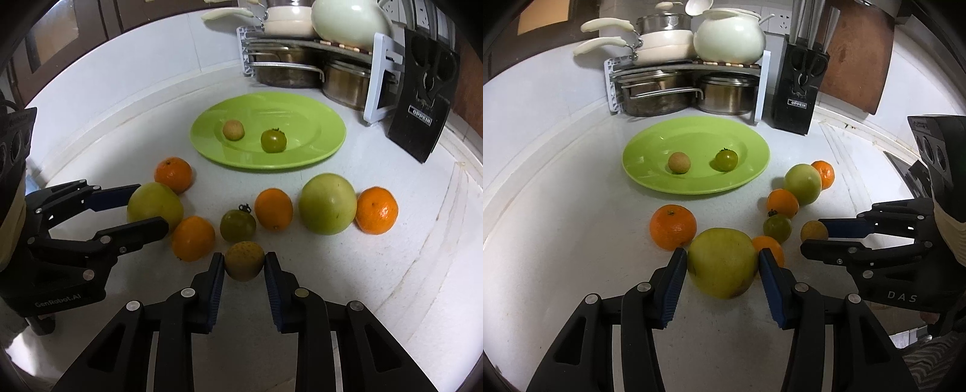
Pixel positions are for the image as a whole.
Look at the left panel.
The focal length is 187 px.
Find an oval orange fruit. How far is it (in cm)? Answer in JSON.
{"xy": [273, 209], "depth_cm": 14.2}
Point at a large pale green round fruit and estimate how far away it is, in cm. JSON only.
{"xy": [327, 208], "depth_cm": 12.4}
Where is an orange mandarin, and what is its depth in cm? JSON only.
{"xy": [377, 210], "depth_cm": 12.0}
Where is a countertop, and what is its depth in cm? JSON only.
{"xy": [347, 271], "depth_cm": 12.6}
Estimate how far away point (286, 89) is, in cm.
36.9
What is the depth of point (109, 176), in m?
0.246
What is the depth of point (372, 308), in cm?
10.4
